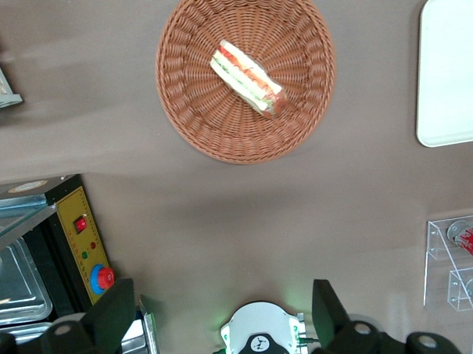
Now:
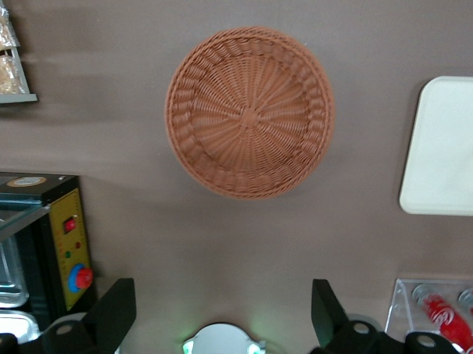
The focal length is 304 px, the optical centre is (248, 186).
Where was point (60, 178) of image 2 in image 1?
[62, 178]
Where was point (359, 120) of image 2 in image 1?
[360, 58]
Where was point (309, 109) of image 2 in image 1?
[306, 54]
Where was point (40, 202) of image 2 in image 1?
[45, 201]
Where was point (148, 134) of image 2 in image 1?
[143, 116]
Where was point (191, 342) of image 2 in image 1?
[228, 327]
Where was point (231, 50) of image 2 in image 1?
[213, 5]
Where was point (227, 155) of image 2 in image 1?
[229, 121]
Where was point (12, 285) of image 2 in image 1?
[34, 297]
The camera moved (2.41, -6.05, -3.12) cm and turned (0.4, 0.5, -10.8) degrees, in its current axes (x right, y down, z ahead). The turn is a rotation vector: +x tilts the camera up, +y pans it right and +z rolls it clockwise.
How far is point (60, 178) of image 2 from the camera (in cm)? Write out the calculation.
Match in image 1: (62, 178)
Lens distortion: small
Corrected for the turn = (62, 178) rotated by (-0.4, -0.5, 10.8) degrees = (63, 145)
Parallax in y = 145 - 178 = -33 px
Pixels from centre = 145 - 186 = -41 px
Depth = (focal length * move down - pixels from centre * move ahead) / parallax = (304 * (-6.05) - (-41) * (-3.12)) / (-33) = (-1839.2 - 127.92) / (-33) = -1967.12 / (-33) = 59.6 cm
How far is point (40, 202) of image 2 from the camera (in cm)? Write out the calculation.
Match in image 1: (45, 201)
Lens distortion: small
Corrected for the turn = (45, 201) rotated by (-0.4, -0.5, 10.8) degrees = (42, 164)
Parallax in y = 164 - 202 = -38 px
Pixels from centre = 164 - 186 = -22 px
Depth = (focal length * move down - pixels from centre * move ahead) / parallax = (304 * (-6.05) - (-22) * (-3.12)) / (-38) = (-1839.2 - 68.64) / (-38) = -1907.84 / (-38) = 50.2 cm
